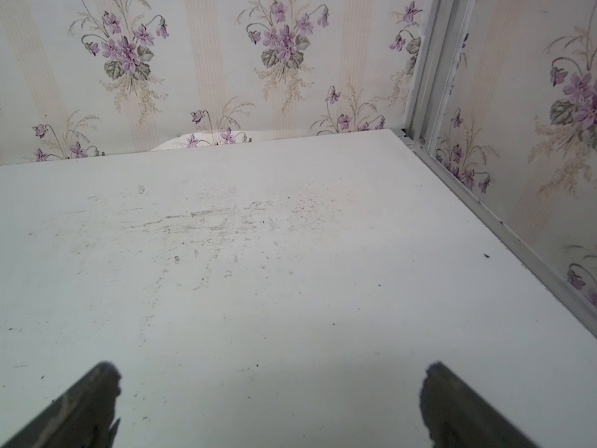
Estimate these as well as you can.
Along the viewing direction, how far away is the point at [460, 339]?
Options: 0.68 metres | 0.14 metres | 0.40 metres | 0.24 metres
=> 0.24 metres
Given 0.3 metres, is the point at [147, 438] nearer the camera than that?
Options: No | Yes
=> Yes
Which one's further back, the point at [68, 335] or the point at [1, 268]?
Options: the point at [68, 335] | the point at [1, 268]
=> the point at [1, 268]
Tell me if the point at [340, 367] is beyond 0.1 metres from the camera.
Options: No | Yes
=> Yes
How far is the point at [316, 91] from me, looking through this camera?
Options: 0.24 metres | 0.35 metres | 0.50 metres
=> 0.50 metres
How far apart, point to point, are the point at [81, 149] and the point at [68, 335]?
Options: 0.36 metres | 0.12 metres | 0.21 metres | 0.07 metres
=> 0.36 metres
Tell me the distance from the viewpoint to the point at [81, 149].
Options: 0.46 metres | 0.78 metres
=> 0.46 metres
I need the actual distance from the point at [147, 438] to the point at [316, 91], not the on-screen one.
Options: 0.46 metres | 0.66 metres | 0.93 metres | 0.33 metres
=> 0.46 metres
